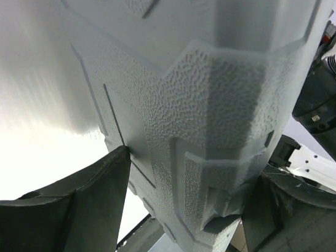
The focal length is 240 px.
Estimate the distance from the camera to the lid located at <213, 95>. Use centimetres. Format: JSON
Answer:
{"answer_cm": 6.3}
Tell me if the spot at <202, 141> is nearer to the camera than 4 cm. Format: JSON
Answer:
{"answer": false}
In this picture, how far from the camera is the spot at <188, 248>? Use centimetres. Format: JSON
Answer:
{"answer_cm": 14.2}
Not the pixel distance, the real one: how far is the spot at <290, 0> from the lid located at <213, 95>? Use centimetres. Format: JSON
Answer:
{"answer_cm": 2.7}
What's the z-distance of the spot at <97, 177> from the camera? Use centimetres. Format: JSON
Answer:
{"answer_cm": 9.5}
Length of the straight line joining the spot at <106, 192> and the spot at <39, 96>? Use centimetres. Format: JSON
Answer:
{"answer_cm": 10.0}
